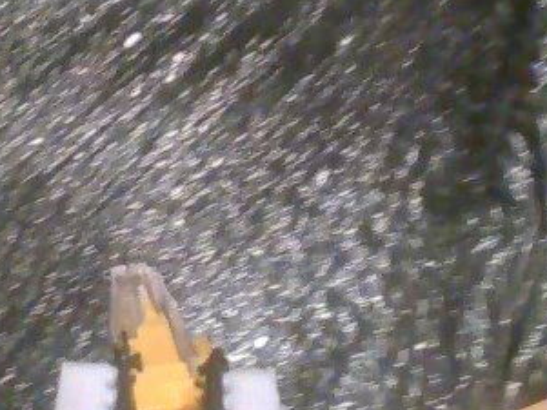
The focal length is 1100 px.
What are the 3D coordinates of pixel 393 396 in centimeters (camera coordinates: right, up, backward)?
(4.2, -6.8, -40.6)

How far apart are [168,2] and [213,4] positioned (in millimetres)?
16

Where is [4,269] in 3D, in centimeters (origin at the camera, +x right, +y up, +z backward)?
(-9.1, -2.2, -37.3)

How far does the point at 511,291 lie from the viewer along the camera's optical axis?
413 mm

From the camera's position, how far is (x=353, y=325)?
40.1 cm

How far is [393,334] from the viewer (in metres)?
0.404

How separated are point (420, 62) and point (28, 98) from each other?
0.461 ft

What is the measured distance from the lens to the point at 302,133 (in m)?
0.394

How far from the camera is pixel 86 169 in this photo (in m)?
0.378

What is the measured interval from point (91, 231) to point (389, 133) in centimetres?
11.2

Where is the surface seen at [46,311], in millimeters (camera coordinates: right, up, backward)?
(-78, -37, -376)

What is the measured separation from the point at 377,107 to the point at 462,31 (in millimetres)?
42

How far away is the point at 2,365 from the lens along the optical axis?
1.227 feet

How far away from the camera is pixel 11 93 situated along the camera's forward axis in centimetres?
37.1

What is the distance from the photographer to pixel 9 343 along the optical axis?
37.4 centimetres

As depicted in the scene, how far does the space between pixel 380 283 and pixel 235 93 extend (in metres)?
0.086

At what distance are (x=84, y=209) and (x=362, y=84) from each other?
10.9 cm

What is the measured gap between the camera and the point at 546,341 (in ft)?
1.371
